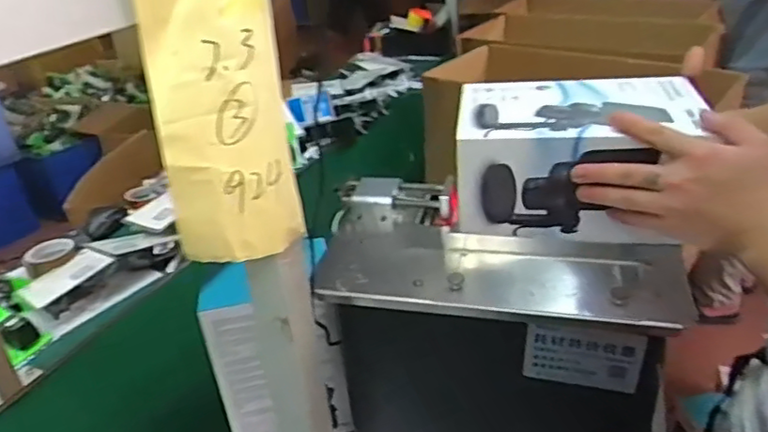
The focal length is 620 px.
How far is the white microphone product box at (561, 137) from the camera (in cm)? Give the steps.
Opposite edges: (455, 134), (707, 134)
Physical size ≈ 25.4 cm
Size in the image = 707 - 455 = 252 px
Distance from the camera = focal length · physical size / size in the image = 620 · 25.4 / 252 = 62.5 cm
